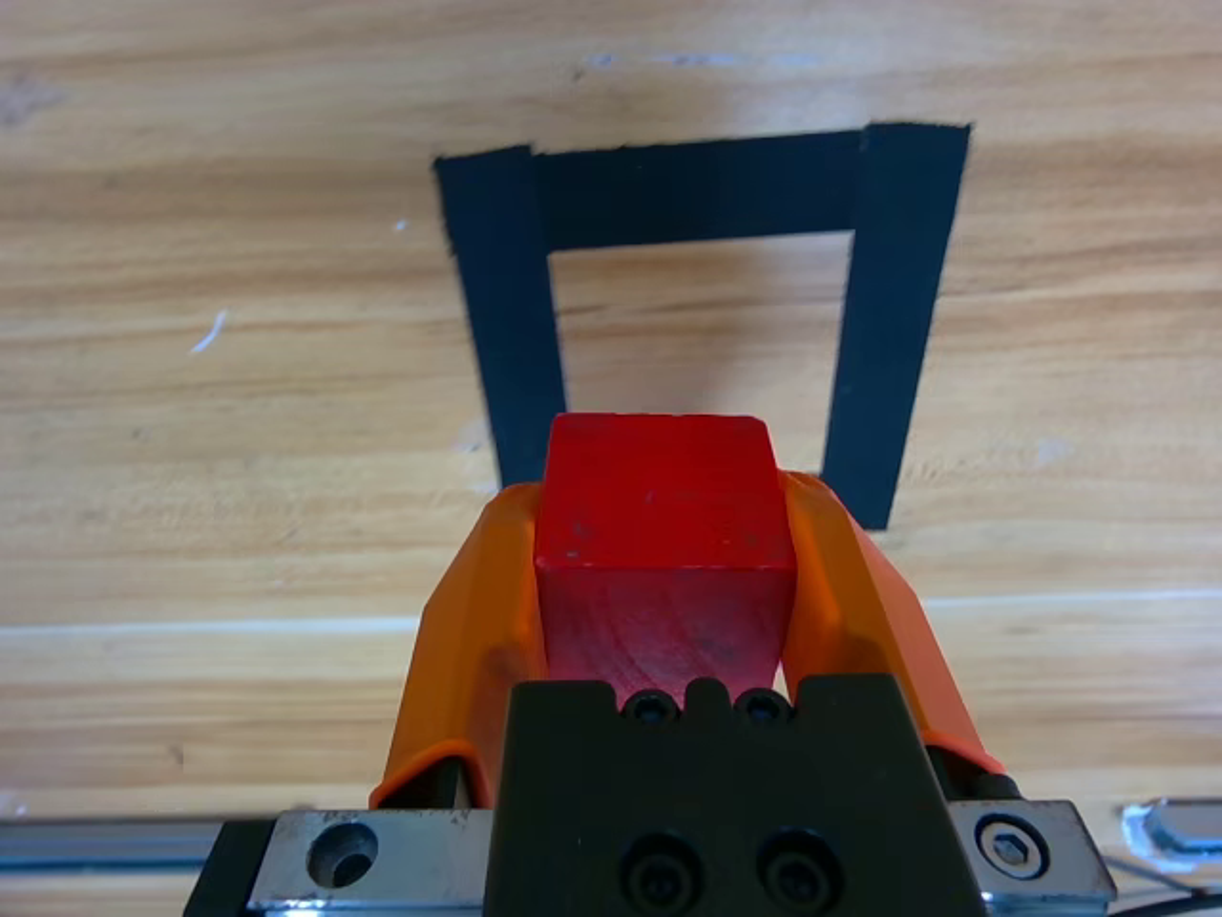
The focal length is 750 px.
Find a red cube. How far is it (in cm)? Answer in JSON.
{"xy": [665, 556], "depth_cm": 11.6}
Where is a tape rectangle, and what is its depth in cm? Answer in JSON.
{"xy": [888, 306], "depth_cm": 16.2}
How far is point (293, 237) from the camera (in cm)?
15.5
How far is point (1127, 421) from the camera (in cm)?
17.8
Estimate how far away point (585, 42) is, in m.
0.13
